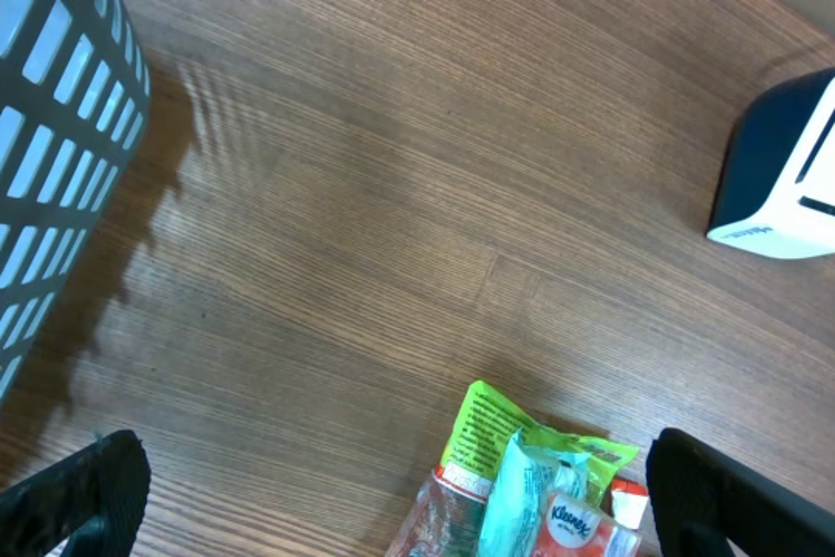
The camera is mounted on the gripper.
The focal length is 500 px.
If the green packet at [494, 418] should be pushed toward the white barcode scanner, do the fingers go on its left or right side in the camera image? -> left
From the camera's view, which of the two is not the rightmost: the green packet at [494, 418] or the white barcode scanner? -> the green packet
